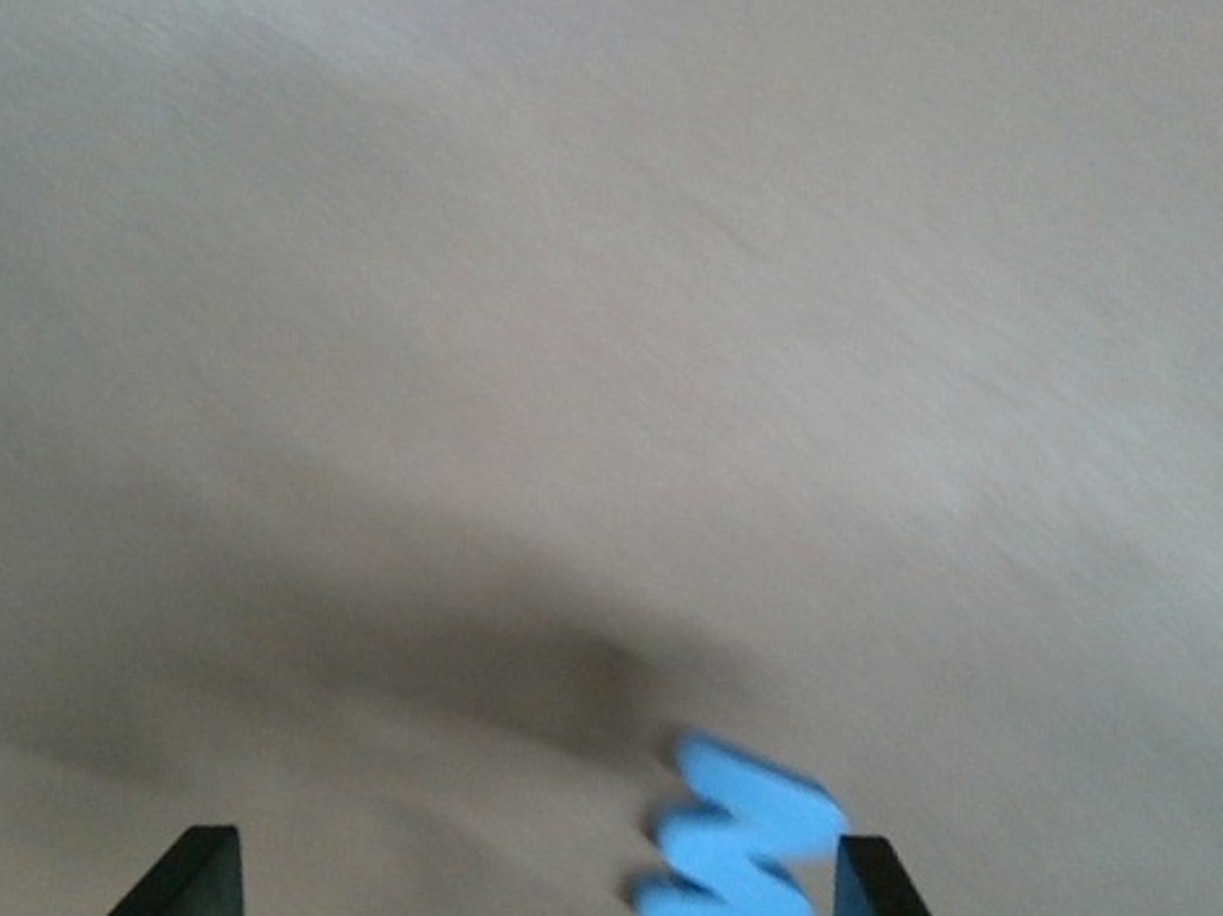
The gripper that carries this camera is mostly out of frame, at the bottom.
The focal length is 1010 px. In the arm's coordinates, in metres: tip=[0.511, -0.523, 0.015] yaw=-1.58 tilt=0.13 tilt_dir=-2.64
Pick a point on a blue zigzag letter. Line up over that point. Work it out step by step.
Blue zigzag letter: at (755, 818)
Spot straight below the gripper: (540, 813)
Error right in the picture ≈ 0.039 m
Error up in the picture ≈ 0.000 m
Picture right, in the arm's axes = (cos(yaw), sin(yaw)) = (cos(-1.58), sin(-1.58)) = (-0.009, -1.000)
Picture up, in the arm's axes = (-sin(yaw), cos(yaw)) = (1.000, -0.009)
Move = error right · picture right + error up · picture up = 0.039 · (-0.009, -1.000) + 0.000 · (1.000, -0.009) = (0.000, -0.039) m
New position = tip + move = (0.511, -0.523) + (0.000, -0.039) = (0.511, -0.562) m
Length of the move = √(0.000² + (-0.039)²) = 0.039 m
Lined up before moving (within 0.02 m)? 0.039 ≥ 0.02, so no
